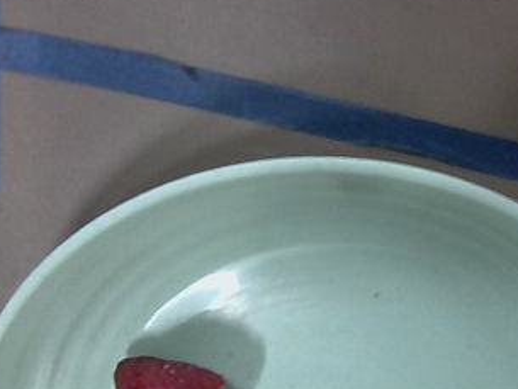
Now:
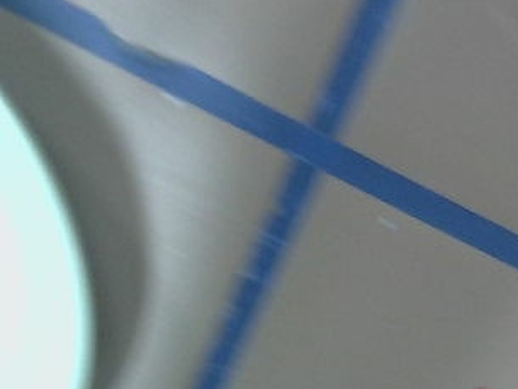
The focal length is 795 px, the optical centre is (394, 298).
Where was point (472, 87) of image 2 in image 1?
out of view
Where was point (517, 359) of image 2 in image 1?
out of view
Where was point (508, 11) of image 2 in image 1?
out of view
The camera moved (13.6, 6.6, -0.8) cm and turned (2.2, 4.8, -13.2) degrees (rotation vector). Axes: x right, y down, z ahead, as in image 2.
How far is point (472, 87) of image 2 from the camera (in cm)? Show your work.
In image 1: out of view, so can't triangulate
Depth by eye ≈ 22.0 cm
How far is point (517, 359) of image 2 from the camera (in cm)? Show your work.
In image 1: out of view, so can't triangulate
Depth by eye ≈ 25.4 cm
